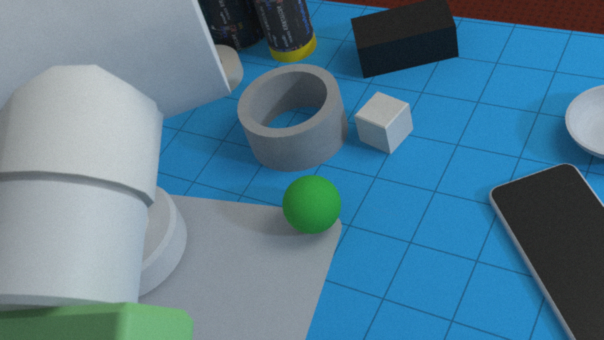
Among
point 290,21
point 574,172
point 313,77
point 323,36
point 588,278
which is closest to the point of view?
point 588,278

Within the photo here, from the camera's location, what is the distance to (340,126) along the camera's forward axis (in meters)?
0.68

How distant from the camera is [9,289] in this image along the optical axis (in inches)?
9.77

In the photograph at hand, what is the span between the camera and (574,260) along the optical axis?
54.3cm

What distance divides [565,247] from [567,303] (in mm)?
48

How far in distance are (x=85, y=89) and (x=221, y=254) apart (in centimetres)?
37.9

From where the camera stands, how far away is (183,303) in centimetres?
60.9

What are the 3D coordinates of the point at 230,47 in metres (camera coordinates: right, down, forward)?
(-0.079, -0.135, 0.797)

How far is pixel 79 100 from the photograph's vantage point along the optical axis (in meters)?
0.27

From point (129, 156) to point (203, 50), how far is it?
0.05m

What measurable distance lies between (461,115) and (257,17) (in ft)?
0.85

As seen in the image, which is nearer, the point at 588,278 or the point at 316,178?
the point at 588,278

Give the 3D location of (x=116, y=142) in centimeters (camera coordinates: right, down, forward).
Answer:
(-7.0, -1.0, 27.1)

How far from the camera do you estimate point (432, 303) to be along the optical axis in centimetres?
55.6

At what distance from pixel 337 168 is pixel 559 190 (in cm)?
19.5

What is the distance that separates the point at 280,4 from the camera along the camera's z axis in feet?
2.40

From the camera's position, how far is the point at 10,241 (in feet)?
0.83

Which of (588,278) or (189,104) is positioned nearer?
(189,104)

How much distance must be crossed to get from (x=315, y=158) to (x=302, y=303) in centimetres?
14.8

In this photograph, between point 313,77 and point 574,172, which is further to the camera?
point 313,77

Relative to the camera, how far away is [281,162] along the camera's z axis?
0.67 meters

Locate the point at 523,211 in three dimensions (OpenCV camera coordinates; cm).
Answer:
(17.8, 3.3, 58.2)

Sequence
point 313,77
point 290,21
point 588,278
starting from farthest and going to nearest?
point 290,21 → point 313,77 → point 588,278
